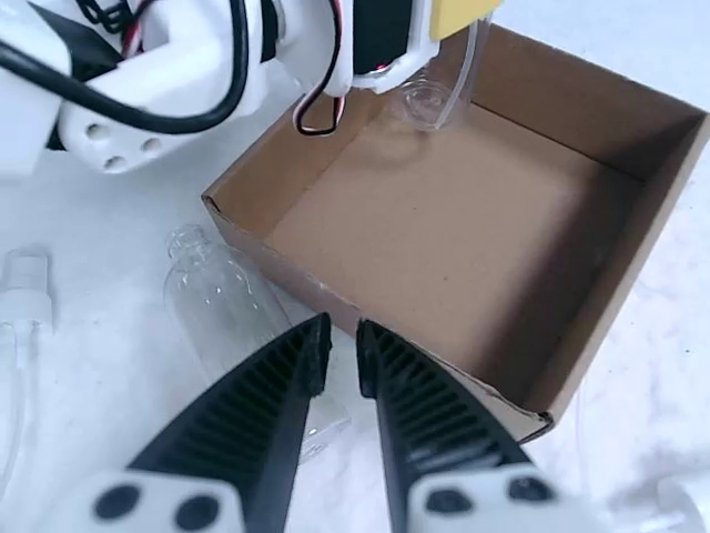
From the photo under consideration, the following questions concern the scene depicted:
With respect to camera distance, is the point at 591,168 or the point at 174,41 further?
the point at 591,168

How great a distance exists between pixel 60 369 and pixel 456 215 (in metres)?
0.20

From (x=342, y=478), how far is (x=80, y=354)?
5.34 inches

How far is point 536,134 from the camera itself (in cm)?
28.7

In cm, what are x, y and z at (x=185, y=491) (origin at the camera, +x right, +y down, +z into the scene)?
(-2.6, 3.3, 7.4)

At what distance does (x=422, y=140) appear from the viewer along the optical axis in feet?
0.95

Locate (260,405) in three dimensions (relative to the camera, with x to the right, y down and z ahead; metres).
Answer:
(-0.021, 0.027, 0.099)

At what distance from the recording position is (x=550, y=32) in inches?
13.32

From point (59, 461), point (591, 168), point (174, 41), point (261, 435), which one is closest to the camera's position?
point (261, 435)

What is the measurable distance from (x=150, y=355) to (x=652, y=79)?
1.087 feet

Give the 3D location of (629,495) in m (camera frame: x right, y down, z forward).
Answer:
(0.102, 0.089, 0.195)

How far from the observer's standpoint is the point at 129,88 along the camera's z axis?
0.12 meters

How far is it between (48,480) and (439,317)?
18.1 cm

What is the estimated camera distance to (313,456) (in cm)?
20.5

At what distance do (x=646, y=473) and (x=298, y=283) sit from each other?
158 millimetres

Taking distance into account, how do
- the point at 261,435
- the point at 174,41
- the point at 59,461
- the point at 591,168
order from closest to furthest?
the point at 261,435
the point at 174,41
the point at 59,461
the point at 591,168

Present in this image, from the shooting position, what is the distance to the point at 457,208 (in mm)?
263

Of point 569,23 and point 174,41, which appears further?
point 569,23

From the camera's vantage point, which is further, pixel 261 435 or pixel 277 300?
pixel 277 300

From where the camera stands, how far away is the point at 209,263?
257 mm

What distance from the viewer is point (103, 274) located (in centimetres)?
25.7

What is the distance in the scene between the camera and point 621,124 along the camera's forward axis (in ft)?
0.80

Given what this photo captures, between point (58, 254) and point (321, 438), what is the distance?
171 millimetres
